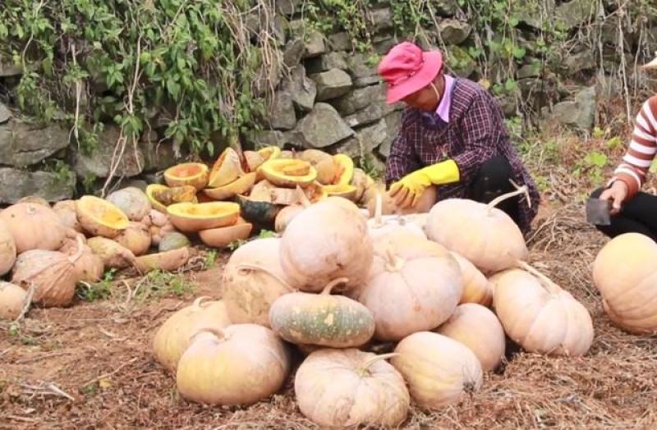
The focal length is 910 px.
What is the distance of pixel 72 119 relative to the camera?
5.35 m

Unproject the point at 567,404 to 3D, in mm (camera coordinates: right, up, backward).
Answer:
(739, -584, -2795)

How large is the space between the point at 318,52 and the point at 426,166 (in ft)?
7.15

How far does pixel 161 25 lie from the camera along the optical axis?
18.4ft

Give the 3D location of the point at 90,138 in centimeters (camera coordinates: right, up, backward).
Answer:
(-142, 46, -541)

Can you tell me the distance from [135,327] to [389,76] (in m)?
1.67

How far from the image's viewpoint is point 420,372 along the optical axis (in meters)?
2.84

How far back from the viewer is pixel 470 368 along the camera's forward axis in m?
2.85

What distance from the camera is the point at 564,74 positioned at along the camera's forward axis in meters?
8.23

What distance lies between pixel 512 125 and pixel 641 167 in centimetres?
375

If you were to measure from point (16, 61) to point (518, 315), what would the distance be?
337 centimetres

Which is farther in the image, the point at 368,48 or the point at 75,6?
the point at 368,48

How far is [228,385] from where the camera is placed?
9.32 ft

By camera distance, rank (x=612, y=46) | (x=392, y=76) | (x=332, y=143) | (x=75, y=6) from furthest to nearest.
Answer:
(x=612, y=46), (x=332, y=143), (x=75, y=6), (x=392, y=76)

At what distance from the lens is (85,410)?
305cm

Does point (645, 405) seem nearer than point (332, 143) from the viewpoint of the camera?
Yes

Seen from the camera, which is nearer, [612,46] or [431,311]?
[431,311]

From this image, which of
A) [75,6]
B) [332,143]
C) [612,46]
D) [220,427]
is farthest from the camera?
[612,46]

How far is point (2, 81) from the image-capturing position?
5.28m

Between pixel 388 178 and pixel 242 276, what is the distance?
2.02 m

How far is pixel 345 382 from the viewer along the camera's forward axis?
105 inches

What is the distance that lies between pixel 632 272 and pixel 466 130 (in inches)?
56.4

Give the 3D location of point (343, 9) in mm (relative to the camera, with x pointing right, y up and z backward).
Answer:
(112, 1522, -6703)
